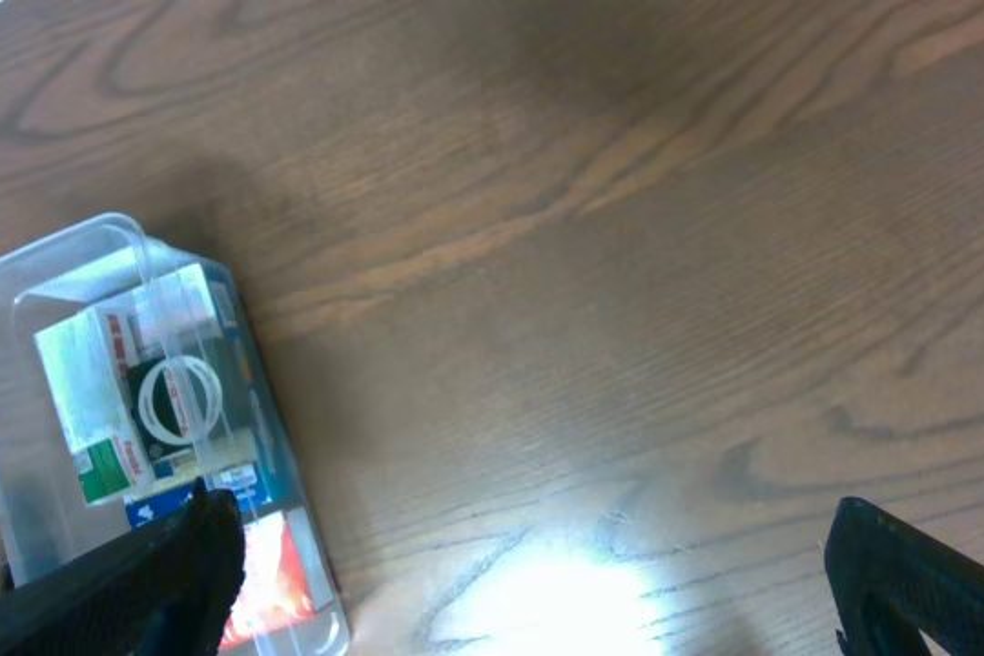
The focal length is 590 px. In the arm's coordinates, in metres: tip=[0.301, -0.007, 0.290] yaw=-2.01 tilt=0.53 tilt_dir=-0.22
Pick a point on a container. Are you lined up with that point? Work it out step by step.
Container: at (99, 261)
Where the gripper would land: (593, 417)
Gap right in the picture ≈ -0.309 m
Gap up in the picture ≈ 0.098 m
Picture right, in the arm's axes = (cos(yaw), sin(yaw)) = (cos(-2.01), sin(-2.01)) = (-0.425, -0.905)
Picture up, in the arm's axes = (-sin(yaw), cos(yaw)) = (0.905, -0.425)
Move = gap right * picture right + gap up * picture up = -0.309 * (-0.425, -0.905) + 0.098 * (0.905, -0.425) = (0.220, 0.238) m
Goal = tip + move = (0.301, -0.007) + (0.220, 0.238) = (0.521, 0.231) m
Distance to move = sqrt(0.220^2 + 0.238^2) = 0.324 m
Lined up (within 0.02 m)? 0.324 >= 0.02, so no
